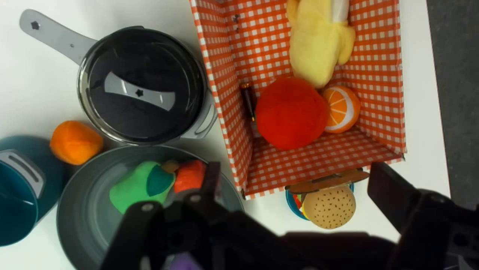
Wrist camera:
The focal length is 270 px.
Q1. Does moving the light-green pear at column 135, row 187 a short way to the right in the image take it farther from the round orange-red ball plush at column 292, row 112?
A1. No.

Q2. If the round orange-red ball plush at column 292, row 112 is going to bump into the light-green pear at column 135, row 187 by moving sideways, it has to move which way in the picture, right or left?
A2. Left.

